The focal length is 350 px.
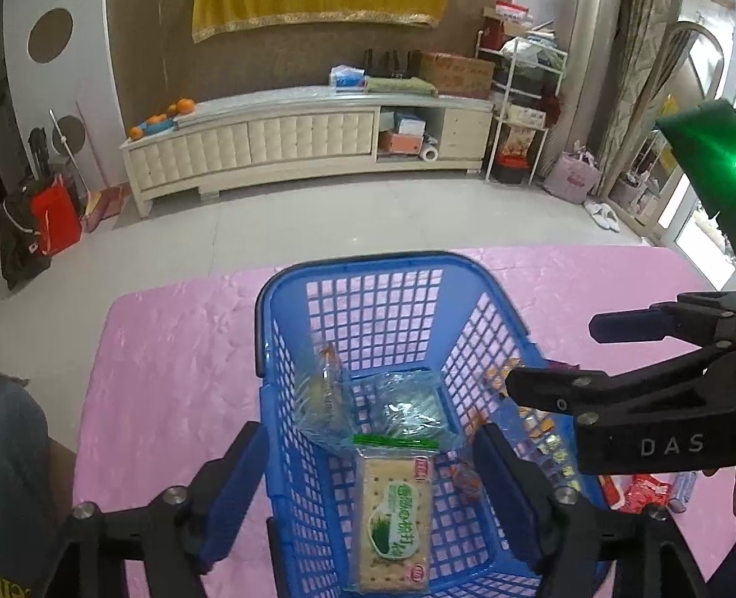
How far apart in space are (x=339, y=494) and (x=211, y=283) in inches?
11.50

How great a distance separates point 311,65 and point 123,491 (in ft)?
5.454

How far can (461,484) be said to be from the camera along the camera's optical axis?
245 millimetres

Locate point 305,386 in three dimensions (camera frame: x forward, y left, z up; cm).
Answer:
(23.6, 4.4, -6.2)

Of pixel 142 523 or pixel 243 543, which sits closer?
pixel 142 523

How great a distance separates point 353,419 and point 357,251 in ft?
2.979

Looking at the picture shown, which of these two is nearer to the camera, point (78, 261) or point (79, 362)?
point (79, 362)

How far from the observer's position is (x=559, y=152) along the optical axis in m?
1.508

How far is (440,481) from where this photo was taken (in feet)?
0.821

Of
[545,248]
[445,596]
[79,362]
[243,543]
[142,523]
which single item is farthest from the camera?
[79,362]

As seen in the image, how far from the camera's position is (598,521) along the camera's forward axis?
57 mm

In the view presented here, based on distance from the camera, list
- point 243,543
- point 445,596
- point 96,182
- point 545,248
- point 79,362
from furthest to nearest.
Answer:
1. point 96,182
2. point 79,362
3. point 545,248
4. point 243,543
5. point 445,596

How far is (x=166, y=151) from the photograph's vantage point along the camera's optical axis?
43.80 inches

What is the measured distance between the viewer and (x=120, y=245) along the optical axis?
3.699ft

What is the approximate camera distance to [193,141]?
1.127 meters

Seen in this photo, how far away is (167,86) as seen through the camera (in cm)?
116.1

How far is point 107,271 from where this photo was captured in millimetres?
1024

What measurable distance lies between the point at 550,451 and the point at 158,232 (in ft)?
4.682

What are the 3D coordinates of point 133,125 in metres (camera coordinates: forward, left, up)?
(1.227, 1.121, 0.876)

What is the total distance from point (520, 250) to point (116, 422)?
1.852 feet

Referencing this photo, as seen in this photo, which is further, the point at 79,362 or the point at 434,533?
the point at 79,362

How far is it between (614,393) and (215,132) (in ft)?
4.651

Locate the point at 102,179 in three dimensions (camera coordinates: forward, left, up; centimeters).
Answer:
(128.5, 132.6, 64.8)
